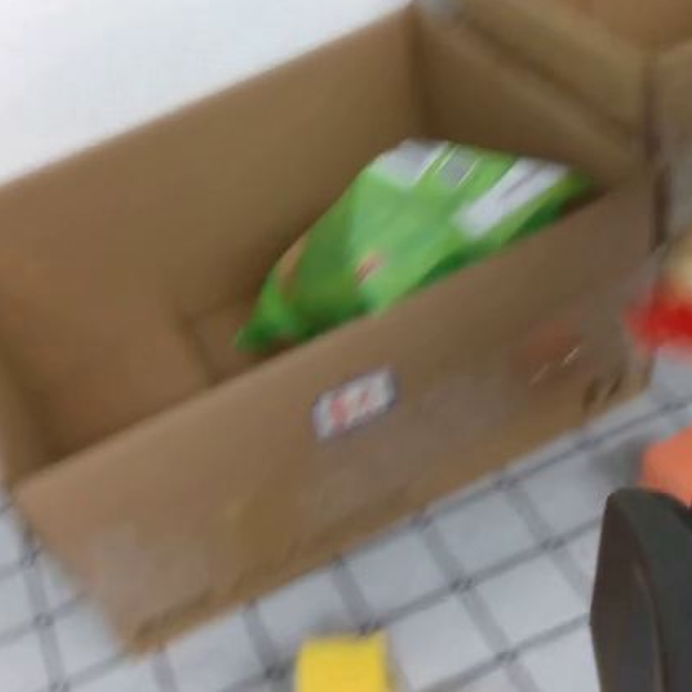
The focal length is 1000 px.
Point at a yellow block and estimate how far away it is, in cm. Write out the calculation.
Position in the image: (334, 662)
Edge pixels: (297, 663), (387, 663)
Size in the image = 387 - 297 = 90 px
True size ~ 3.8 cm
Depth = focal length * true size / size in the image = 1000 * 3.8 / 90 = 42.2 cm
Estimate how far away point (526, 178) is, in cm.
45.5
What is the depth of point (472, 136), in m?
0.57
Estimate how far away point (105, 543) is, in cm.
41.2
